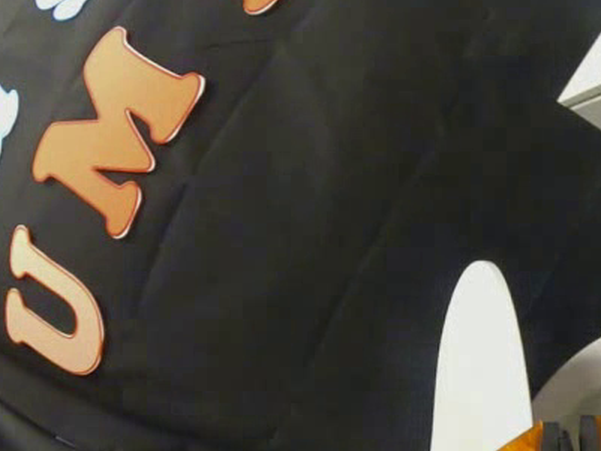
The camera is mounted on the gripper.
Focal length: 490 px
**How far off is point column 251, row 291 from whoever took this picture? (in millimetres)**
about 1075 mm

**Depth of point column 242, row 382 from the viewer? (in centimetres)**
about 114.3 cm

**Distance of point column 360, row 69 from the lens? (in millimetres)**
about 954 mm

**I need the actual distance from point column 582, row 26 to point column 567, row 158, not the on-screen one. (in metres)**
about 0.350 m

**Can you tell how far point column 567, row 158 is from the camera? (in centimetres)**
about 94.1 cm

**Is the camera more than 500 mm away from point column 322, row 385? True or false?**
true

